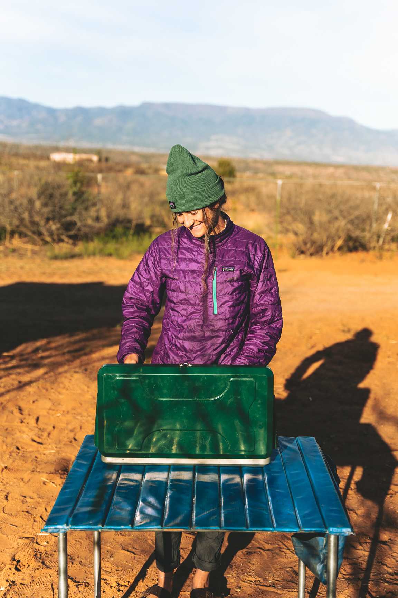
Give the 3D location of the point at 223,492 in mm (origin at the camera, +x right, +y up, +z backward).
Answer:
(75, -603, -1758)

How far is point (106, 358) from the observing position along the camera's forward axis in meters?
5.60

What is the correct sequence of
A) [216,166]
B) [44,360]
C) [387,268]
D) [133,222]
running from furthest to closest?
1. [216,166]
2. [133,222]
3. [387,268]
4. [44,360]

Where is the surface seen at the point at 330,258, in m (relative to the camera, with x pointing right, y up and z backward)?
(3.05, 0.94, -13.07)

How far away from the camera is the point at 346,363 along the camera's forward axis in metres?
5.77

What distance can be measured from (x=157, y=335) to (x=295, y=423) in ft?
8.64

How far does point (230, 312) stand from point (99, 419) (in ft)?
2.32

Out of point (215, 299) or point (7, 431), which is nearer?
point (215, 299)

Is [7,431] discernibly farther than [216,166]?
No

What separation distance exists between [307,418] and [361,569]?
5.78 feet

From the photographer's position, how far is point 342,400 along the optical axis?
4758 mm

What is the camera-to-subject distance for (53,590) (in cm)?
249

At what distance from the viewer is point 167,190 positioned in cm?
211

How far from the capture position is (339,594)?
97.0 inches

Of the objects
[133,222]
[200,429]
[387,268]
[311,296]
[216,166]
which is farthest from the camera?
[216,166]

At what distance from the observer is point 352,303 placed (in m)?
8.87

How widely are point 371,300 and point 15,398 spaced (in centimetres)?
627

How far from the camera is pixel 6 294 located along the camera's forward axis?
870 centimetres

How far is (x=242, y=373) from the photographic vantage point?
1.73 m

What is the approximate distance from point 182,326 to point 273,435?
0.62m

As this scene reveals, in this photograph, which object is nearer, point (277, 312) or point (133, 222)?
point (277, 312)

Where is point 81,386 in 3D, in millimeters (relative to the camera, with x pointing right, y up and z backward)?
(-1015, -758, -4871)

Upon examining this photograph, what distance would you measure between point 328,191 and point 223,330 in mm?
12801
